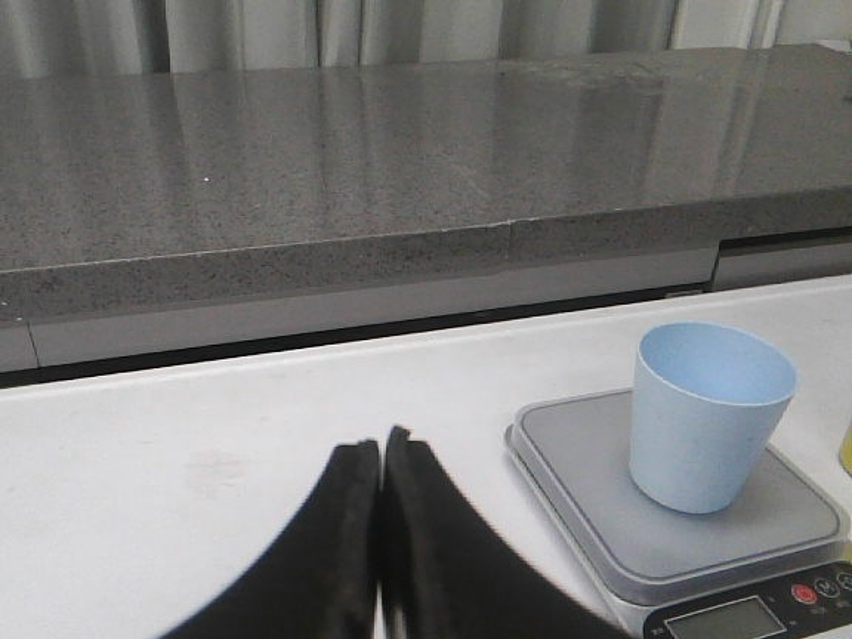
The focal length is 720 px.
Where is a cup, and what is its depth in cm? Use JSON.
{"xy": [682, 417], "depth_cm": 35.5}
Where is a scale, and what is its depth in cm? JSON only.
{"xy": [738, 587], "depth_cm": 36.9}
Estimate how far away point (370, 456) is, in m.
0.117
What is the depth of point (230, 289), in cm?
55.0
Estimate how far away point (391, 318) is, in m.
0.610
